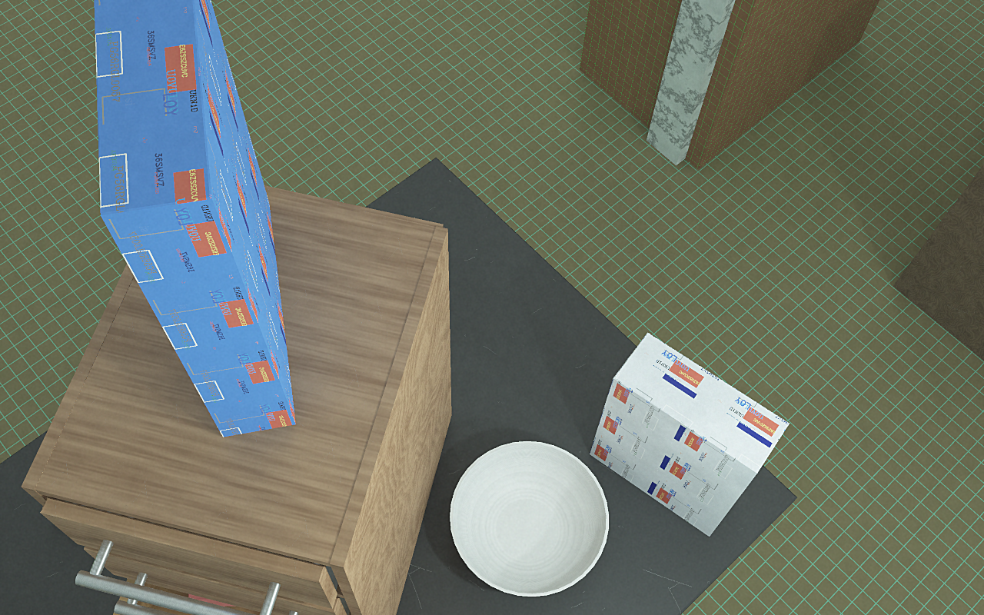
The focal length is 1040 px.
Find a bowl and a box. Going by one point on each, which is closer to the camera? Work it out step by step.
Bowl: at (529, 519), depth ≈ 114.1 cm
Box: at (683, 433), depth ≈ 99.1 cm
Compare the depths: 99.1 < 114.1
Answer: box
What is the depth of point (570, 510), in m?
1.14
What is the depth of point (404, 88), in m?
2.50
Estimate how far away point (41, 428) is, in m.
2.07
